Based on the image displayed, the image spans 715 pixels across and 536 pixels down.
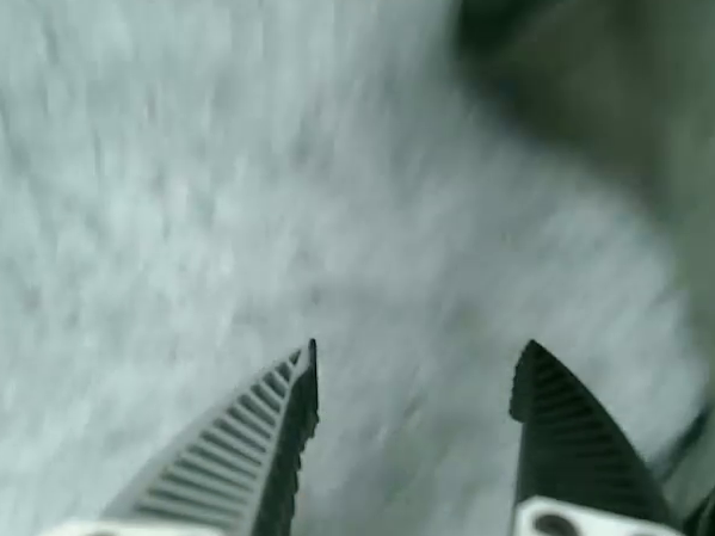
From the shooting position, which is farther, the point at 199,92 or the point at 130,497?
the point at 199,92

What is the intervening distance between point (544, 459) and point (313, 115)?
126mm

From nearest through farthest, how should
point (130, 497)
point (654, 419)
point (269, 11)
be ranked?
point (130, 497), point (269, 11), point (654, 419)

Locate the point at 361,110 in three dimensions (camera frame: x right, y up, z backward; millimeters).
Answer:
(1, 50, -174)

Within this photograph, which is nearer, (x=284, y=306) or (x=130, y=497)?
(x=130, y=497)

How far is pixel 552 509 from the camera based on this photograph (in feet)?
0.24

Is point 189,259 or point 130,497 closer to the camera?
point 130,497

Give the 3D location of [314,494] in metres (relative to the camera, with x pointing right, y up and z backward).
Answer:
(-0.019, -0.099, -0.239)

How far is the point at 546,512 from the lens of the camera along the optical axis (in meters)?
0.07

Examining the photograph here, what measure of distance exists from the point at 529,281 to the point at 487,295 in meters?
0.02

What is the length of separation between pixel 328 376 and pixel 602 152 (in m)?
0.13

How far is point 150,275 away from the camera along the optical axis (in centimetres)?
19.8

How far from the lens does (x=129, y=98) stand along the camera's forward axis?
0.17 meters

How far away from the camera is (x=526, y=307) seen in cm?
20.4

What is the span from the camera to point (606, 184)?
7.34 inches

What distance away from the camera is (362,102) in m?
0.17

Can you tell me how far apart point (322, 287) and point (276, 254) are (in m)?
0.02

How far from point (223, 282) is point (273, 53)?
82 mm

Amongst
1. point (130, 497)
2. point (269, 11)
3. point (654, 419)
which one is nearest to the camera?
point (130, 497)

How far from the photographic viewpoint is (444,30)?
16.4cm

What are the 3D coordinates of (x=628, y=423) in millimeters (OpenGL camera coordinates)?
(113, -65, -228)

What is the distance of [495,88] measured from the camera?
0.17 metres

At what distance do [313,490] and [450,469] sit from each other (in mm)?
61
